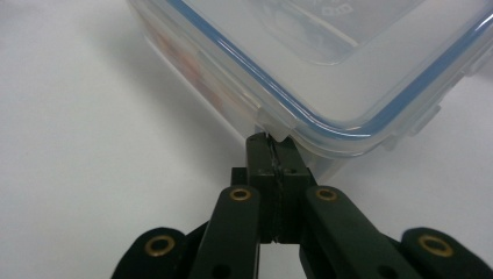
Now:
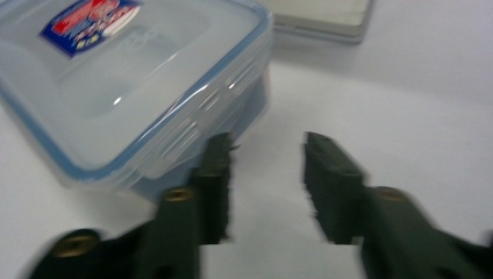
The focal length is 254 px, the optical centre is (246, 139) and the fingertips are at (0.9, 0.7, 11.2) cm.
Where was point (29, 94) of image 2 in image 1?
[222, 20]
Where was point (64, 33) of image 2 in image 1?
out of view
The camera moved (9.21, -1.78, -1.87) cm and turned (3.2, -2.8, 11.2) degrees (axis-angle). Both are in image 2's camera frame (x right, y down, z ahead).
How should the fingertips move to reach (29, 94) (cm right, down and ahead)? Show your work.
Match in image 1: (222, 20)
Lens distortion: small
With the camera's turn undone = (222, 20) rotated by (-3.2, 2.8, -11.2) degrees = (214, 43)
Shift in x = 214 - 29 = 185 px
Pixels from centre = 214 - 246 = -32 px
Depth = (focal length * move right - pixels from centre * move ahead) / shift = (254 * 9.21 - (-32) * (-1.87)) / 185 = (2339.34 - 59.84) / 185 = 2279.5 / 185 = 12.3 cm
Right of the camera = (x - centre x) * depth / focal length = (29 - 246) * 12.3 / 254 = -10.5 cm
Down from the camera = (y - centre y) * depth / focal length = (94 - 139) * 12.3 / 254 = -2.2 cm
From the fingertips = (right, down, depth) - fingertips = (-10.5, -2.2, 12.3) - (0.9, 0.7, 11.2) = (-11.4, -2.9, 1.1) cm
Would closing now pinch that exact spot? no
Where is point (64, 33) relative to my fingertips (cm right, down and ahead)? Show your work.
Match in image 1: out of view, so can't triangulate
Estimated depth ≈ 14.2 cm
Right of the camera = (x - centre x) * depth / focal length = (64 - 246) * 14.2 / 254 = -10.2 cm
Down from the camera = (y - centre y) * depth / focal length = (33 - 139) * 14.2 / 254 = -5.9 cm
From the fingertips = (right, down, depth) - fingertips = (-10.2, -5.9, 14.2) - (0.9, 0.7, 11.2) = (-11.1, -6.6, 3.0) cm
Would closing now pinch that exact spot? no
